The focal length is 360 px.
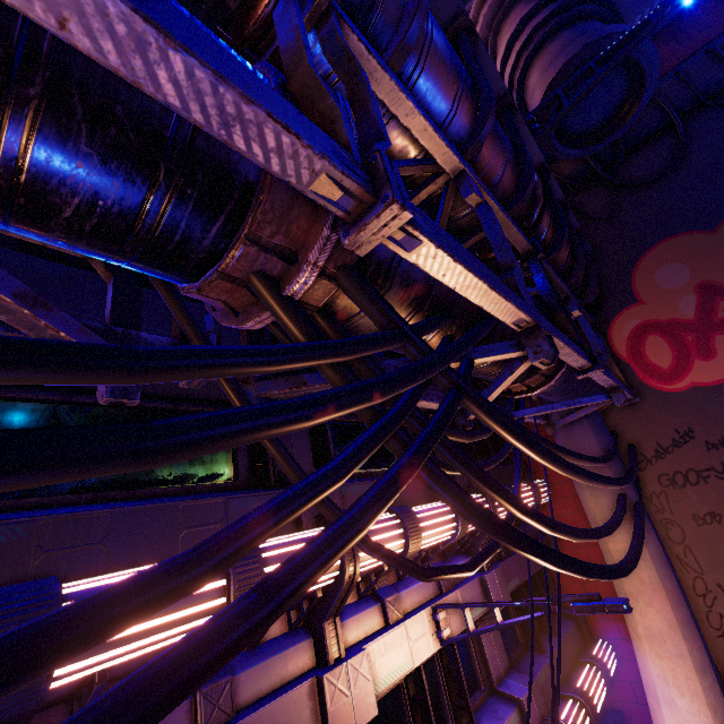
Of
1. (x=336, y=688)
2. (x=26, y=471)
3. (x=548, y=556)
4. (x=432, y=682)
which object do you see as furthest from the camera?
(x=432, y=682)

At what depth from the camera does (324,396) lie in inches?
57.8

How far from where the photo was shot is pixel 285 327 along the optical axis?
7.28ft

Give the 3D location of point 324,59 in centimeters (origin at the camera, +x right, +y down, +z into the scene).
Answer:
(-35, -283, 339)

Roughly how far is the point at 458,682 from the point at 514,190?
31.1ft

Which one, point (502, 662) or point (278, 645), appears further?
point (502, 662)

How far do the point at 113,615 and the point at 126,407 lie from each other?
4.83 meters

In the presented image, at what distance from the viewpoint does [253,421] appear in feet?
3.84

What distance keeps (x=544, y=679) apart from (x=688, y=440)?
21.9 feet

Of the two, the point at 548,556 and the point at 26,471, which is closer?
the point at 26,471

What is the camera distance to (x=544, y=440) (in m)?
4.75

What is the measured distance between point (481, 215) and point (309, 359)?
3.33 m

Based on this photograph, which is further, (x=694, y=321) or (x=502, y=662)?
(x=694, y=321)

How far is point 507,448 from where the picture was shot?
562cm

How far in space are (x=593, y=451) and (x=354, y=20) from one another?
373 inches

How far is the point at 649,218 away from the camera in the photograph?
10188 millimetres

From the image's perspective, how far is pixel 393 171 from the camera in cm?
180

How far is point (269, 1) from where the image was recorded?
113 inches

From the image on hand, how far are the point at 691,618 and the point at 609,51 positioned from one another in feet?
34.7

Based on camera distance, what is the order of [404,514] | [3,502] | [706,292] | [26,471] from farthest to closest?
[706,292]
[404,514]
[3,502]
[26,471]

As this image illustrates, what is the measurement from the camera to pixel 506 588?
8.66m

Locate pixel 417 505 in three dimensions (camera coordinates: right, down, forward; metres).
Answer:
(1.20, 3.07, 7.76)

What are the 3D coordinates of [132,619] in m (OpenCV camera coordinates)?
(-0.64, 0.72, 1.01)
